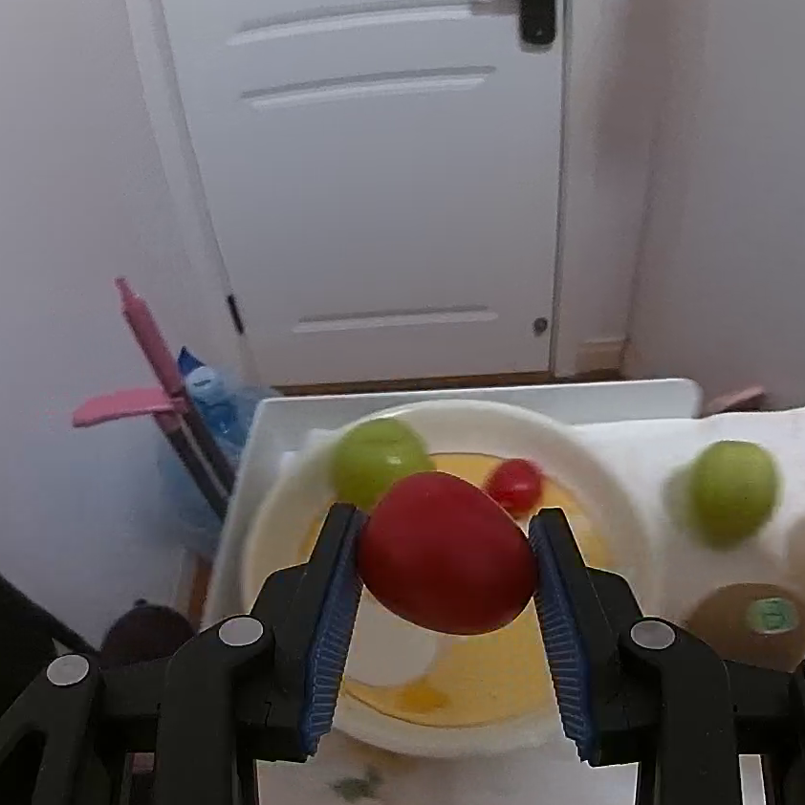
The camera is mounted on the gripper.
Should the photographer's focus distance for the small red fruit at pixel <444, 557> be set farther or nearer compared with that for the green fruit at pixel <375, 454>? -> nearer
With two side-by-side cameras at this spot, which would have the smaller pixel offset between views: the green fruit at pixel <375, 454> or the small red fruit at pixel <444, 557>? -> the green fruit
